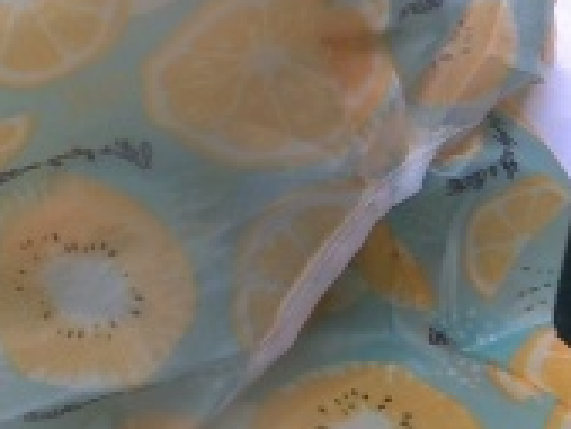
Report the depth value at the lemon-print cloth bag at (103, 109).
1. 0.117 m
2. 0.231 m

1

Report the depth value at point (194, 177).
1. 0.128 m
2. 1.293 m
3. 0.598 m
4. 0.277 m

1

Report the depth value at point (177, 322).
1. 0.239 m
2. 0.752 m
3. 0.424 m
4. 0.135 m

4

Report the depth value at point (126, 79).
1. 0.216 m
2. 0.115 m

2

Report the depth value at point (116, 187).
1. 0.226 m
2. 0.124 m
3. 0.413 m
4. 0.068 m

2

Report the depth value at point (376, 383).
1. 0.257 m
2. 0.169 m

2

